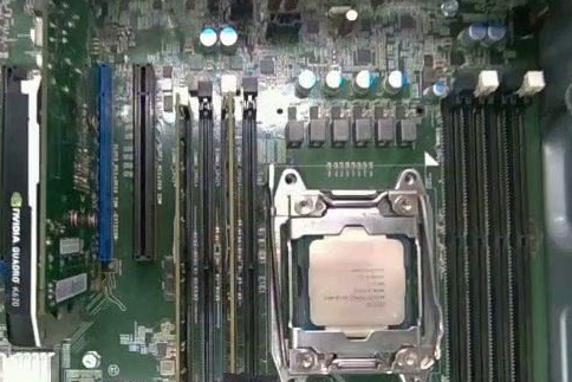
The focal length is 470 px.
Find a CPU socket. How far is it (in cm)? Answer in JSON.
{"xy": [353, 297], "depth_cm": 20.9}
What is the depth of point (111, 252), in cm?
21.9
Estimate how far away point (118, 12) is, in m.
0.224
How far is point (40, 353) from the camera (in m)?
0.211
